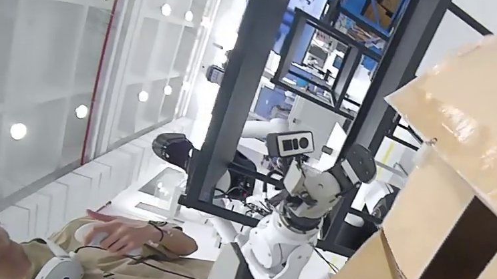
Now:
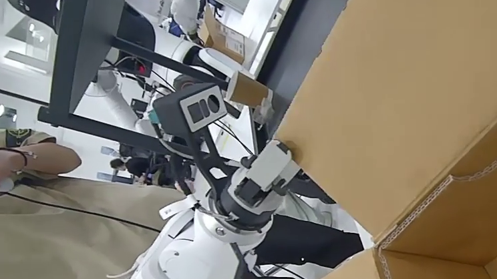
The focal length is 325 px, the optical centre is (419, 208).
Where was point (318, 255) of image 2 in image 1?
out of view
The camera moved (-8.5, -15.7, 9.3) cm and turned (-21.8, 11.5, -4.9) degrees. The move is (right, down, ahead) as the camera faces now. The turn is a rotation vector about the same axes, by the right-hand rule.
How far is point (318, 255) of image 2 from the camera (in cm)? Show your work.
Same point in image 1: out of view, so can't triangulate
Estimated depth ≈ 101.4 cm
